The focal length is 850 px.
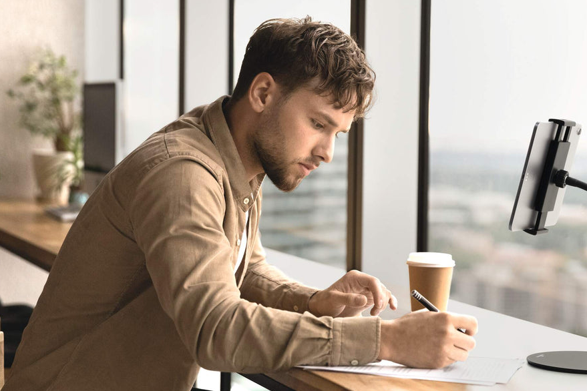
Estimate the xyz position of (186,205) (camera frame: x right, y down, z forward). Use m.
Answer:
(-0.16, 0.01, 1.33)

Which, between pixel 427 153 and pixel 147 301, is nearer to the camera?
pixel 147 301

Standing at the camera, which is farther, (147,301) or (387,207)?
(387,207)

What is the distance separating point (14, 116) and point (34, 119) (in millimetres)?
149

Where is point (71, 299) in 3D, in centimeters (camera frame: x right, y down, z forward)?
(-38, 18, 147)

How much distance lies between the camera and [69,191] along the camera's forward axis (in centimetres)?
461

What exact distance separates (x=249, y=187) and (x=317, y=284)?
87cm

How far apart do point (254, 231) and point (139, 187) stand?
376 millimetres

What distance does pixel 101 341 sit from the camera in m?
1.44

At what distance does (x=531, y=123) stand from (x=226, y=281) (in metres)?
1.30

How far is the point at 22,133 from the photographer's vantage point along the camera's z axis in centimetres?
501

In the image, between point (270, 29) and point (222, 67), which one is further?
point (222, 67)

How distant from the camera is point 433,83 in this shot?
263 centimetres

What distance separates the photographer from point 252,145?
5.20 feet

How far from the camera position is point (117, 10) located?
5085 mm

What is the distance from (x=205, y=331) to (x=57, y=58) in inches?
160

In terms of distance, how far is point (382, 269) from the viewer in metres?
2.76

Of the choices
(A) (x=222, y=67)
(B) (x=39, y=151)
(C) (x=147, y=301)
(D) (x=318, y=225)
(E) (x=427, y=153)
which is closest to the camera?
(C) (x=147, y=301)

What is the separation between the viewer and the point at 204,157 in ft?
4.69

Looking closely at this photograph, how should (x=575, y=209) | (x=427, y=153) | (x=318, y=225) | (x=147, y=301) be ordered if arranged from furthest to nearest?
(x=318, y=225) → (x=427, y=153) → (x=575, y=209) → (x=147, y=301)

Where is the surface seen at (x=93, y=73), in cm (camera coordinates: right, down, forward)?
(-120, -73, 514)

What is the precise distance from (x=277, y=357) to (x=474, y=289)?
1352 mm

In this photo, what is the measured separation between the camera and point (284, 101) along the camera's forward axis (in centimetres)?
154
